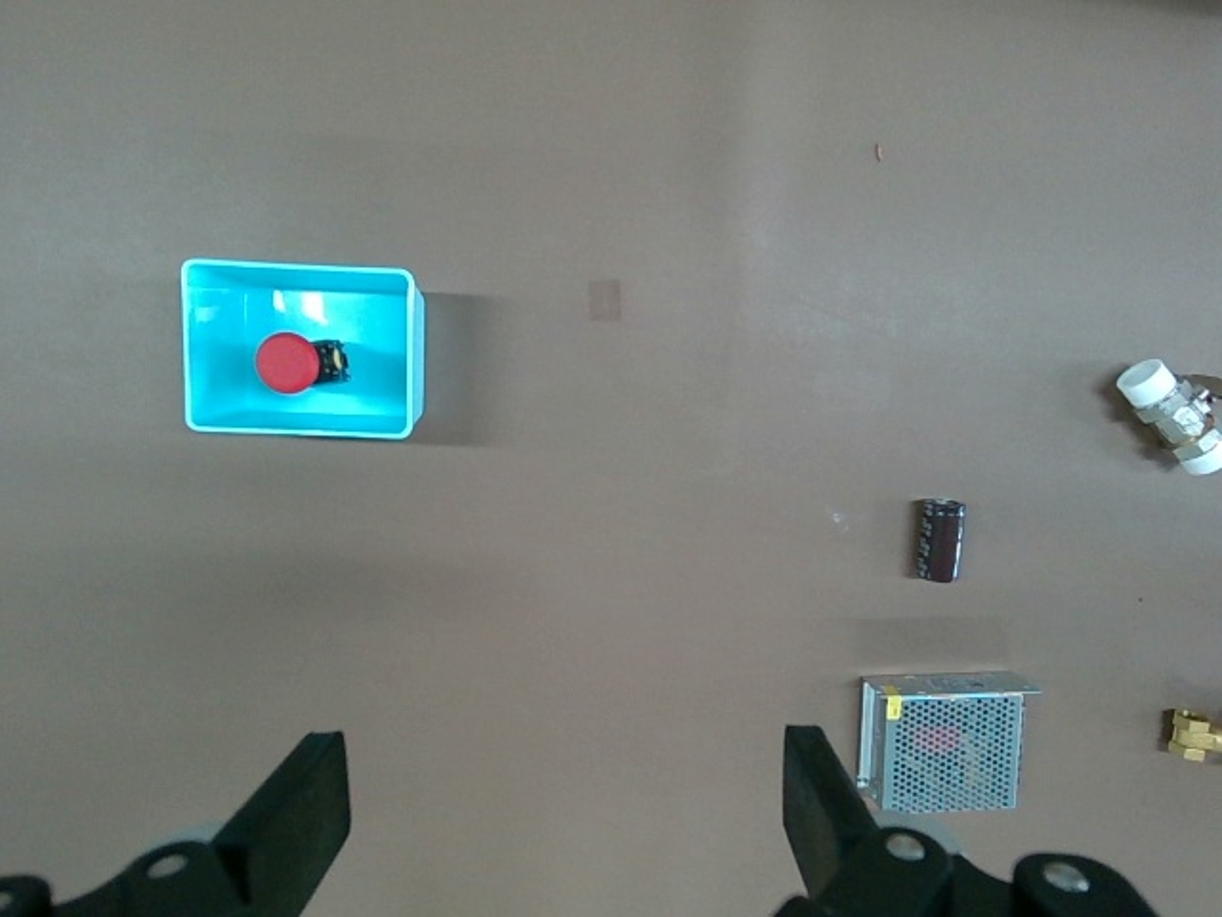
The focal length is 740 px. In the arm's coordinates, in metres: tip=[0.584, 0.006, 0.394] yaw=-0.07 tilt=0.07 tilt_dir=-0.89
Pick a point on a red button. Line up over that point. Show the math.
Red button: at (283, 362)
Where the gripper would land: (578, 476)
Gap right in the image ≈ -0.182 m
Gap up in the image ≈ 0.090 m
Image right, in the arm's axes = (cos(yaw), sin(yaw)) = (cos(-0.07), sin(-0.07)) = (0.998, -0.070)
Image up, in the arm's axes = (-sin(yaw), cos(yaw)) = (0.070, 0.998)
Move = gap right · image right + gap up · image up = -0.182 · (0.998, -0.070) + 0.090 · (0.070, 0.998) = (-0.175, 0.103) m
New position = tip + move = (0.584, 0.006) + (-0.175, 0.103) = (0.409, 0.109) m
Length of the move = √((-0.175)² + 0.103²) = 0.203 m
Lined up before the move (within 0.02 m)? 0.203 ≥ 0.02, so no
